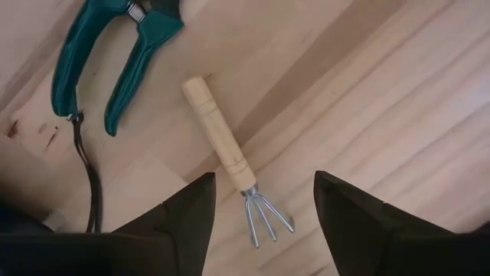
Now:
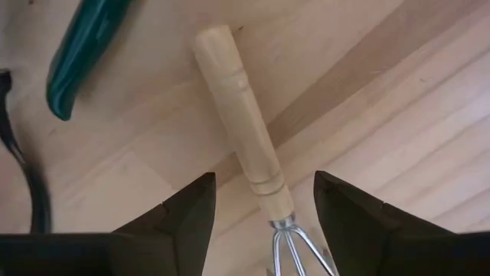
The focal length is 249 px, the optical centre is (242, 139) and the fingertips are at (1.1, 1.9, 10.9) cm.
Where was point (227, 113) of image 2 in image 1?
[205, 125]
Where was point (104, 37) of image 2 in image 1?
[135, 88]
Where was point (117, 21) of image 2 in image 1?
[141, 76]
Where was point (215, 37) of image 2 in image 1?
[194, 83]
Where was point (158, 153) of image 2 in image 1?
[167, 153]
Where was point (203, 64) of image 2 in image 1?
[189, 98]
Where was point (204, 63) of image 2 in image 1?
[189, 97]
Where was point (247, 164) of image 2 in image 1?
[221, 156]
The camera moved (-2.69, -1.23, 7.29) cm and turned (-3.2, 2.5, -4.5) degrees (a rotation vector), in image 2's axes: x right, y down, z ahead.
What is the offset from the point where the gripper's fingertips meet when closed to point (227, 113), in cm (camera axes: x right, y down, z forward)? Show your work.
Match in image 1: (205, 125)
Lens distortion: small
Corrected for the turn = (205, 125) rotated by (3.2, -2.5, 4.5) degrees = (195, 108)
Disparity in x = 195 - 227 = -32 px
Pixels from centre = 195 - 242 = -47 px
Depth = (focal length · move right - pixels from centre · move ahead) / disparity = (249 · (-2.69) - (-47) · 7.29) / (-32) = (-669.81 - (-342.63)) / (-32) = -327.18 / (-32) = 10.2 cm
Right of the camera = (x - centre x) · depth / focal length = (227 - 242) · 10.2 / 249 = -0.6 cm
Down from the camera = (y - centre y) · depth / focal length = (113 - 139) · 10.2 / 249 = -1.1 cm
From the fingertips = (right, down, depth) - fingertips = (-0.6, -1.1, 10.2) - (1.1, 1.9, 10.9) = (-1.7, -3.0, -0.7) cm
Is that point where the fingertips would close? no
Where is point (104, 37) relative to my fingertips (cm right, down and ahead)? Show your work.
Match in image 1: (135, 88)
Lens distortion: small
Corrected for the turn = (135, 88) rotated by (3.2, -2.5, 4.5) degrees = (125, 63)
Disparity in y = 63 - 37 = 26 px
Pixels from centre = 63 - 139 = -76 px
Depth = (focal length · move down - pixels from centre · move ahead) / disparity = (249 · (-1.23) - (-76) · 7.29) / 26 = (-306.27 - (-554.04)) / 26 = 247.77 / 26 = 9.5 cm
Right of the camera = (x - centre x) · depth / focal length = (104 - 242) · 9.5 / 249 = -5.3 cm
Down from the camera = (y - centre y) · depth / focal length = (37 - 139) · 9.5 / 249 = -3.9 cm
From the fingertips = (right, down, depth) - fingertips = (-5.3, -3.9, 9.5) - (1.1, 1.9, 10.9) = (-6.4, -5.8, -1.4) cm
Is that point where the fingertips would close? no
